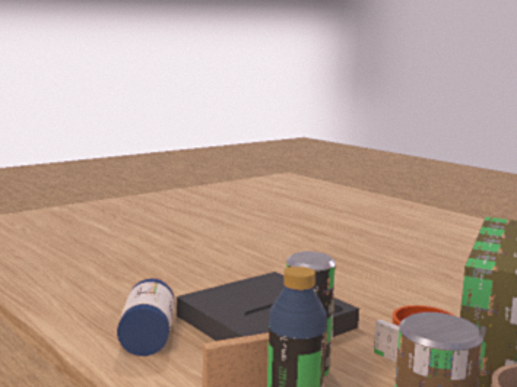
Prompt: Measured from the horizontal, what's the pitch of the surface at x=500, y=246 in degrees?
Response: 0 degrees

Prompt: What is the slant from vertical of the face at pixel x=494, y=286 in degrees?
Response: 0 degrees

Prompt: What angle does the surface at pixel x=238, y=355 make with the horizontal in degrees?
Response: 90 degrees

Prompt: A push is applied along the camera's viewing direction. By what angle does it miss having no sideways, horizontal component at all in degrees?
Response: 77 degrees

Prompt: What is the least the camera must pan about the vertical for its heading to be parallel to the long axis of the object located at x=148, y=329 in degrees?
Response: 3 degrees

